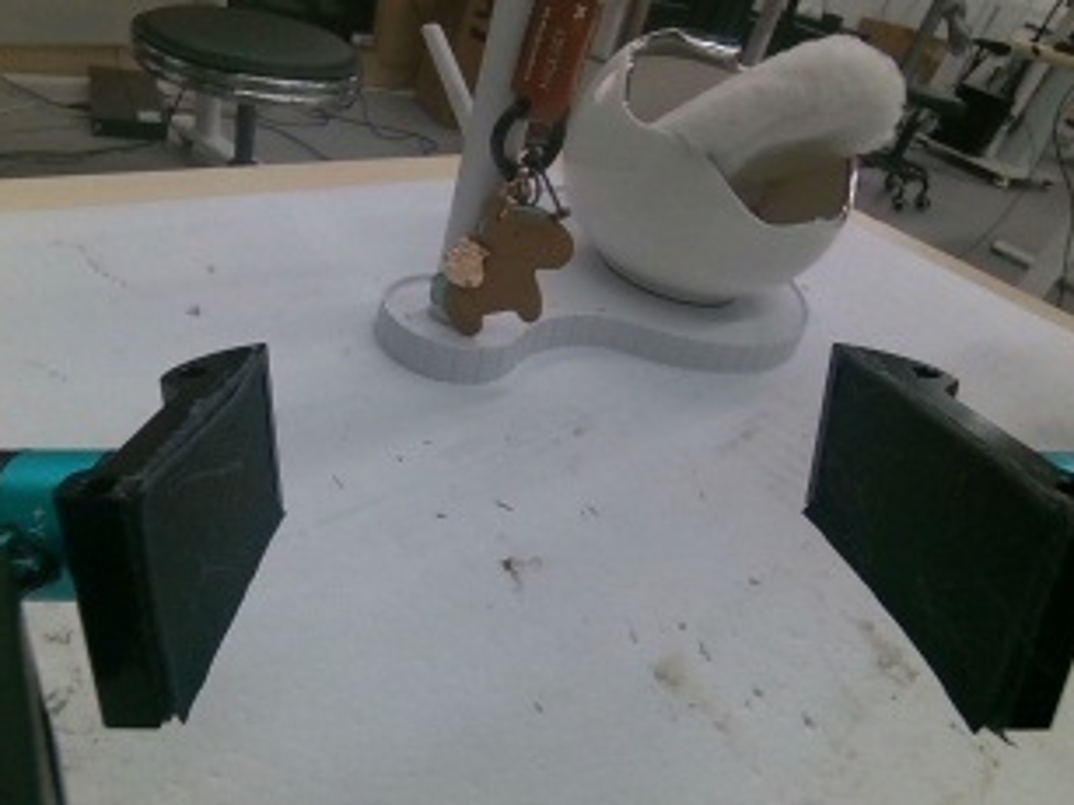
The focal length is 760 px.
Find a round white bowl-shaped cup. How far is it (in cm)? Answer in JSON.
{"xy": [704, 250], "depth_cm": 32.1}
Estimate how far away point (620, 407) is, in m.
0.30
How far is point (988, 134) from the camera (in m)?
3.67
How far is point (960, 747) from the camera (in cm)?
20.3
